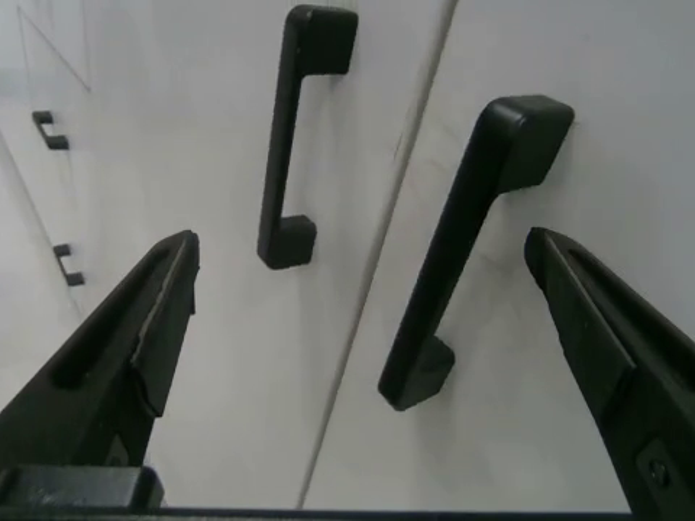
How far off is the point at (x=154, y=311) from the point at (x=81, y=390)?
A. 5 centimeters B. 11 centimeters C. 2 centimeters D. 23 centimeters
C
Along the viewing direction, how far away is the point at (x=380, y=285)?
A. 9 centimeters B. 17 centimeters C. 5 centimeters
B
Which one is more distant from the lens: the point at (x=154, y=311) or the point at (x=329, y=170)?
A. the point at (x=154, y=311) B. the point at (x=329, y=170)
B
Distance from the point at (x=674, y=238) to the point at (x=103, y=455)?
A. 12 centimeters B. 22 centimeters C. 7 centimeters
A
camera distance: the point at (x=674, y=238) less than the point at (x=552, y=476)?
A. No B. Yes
B
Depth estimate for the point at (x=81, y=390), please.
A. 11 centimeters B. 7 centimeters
B
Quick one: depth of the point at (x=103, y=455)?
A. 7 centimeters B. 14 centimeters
A
